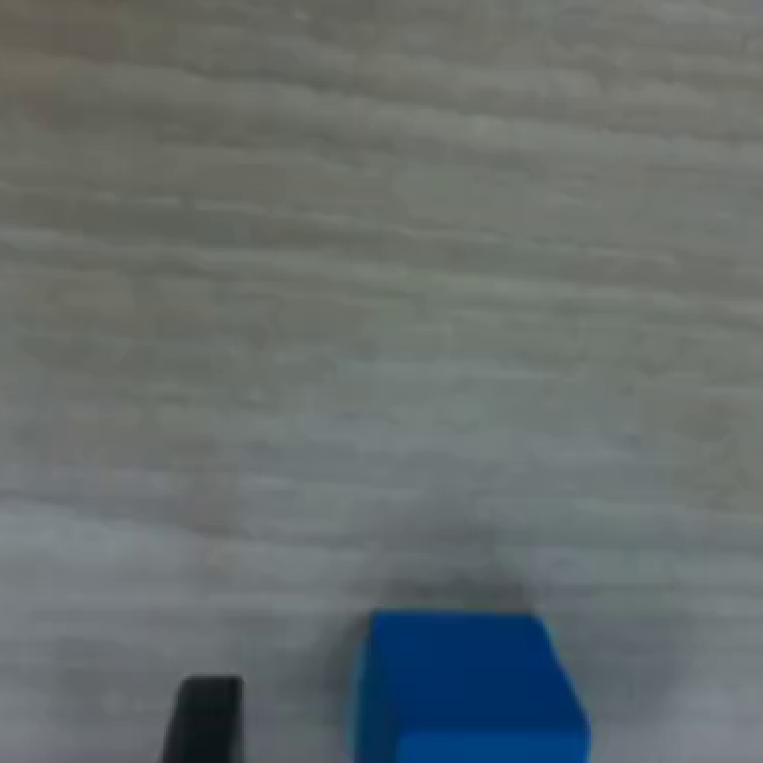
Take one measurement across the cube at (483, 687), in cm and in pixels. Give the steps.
Actual span ≈ 3.0 cm
Edges: (357, 687), (571, 687)
Span in the image = 571 - 357 = 214 px
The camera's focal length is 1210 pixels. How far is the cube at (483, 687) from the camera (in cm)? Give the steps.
Depth = focal length * actual span / span in the image = 1210 * 3.0 / 214 = 17.0 cm
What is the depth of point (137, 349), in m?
0.156
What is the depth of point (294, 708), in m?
0.176
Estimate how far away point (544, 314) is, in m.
0.161
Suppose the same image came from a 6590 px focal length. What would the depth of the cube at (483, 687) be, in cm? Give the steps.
Depth = focal length * actual span / span in the image = 6590 * 3.0 / 214 = 92.4 cm
